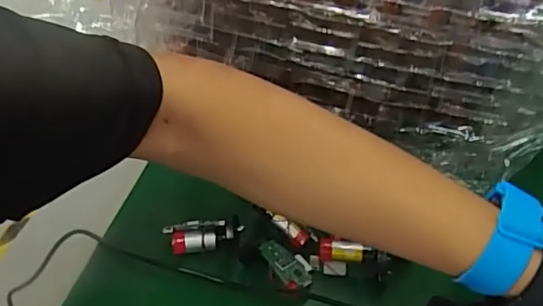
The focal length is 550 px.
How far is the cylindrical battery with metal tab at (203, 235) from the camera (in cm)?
37.8
